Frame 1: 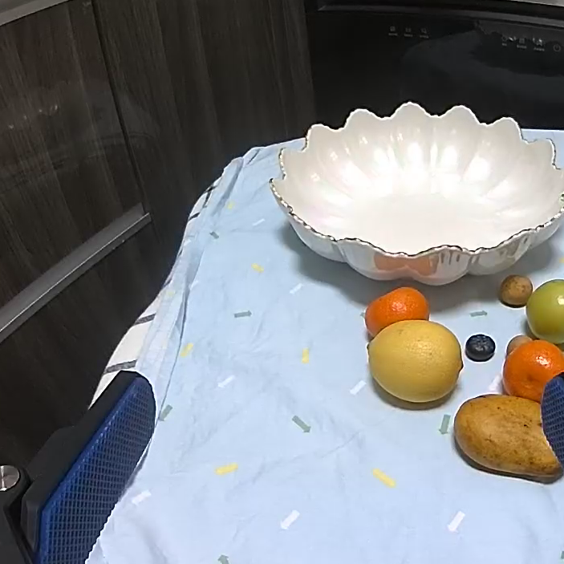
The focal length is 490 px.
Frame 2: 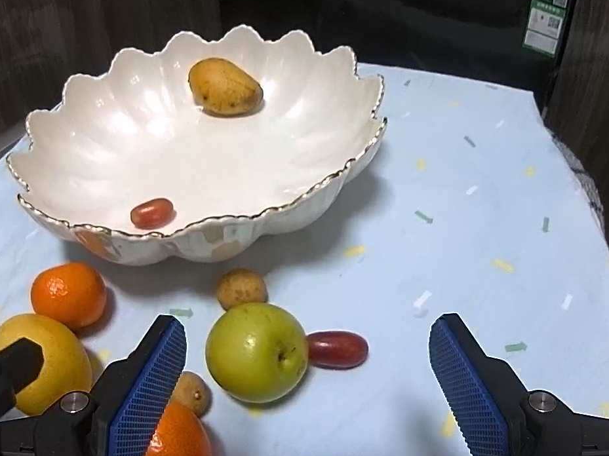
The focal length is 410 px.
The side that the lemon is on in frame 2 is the left.
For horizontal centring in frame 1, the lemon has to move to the left.
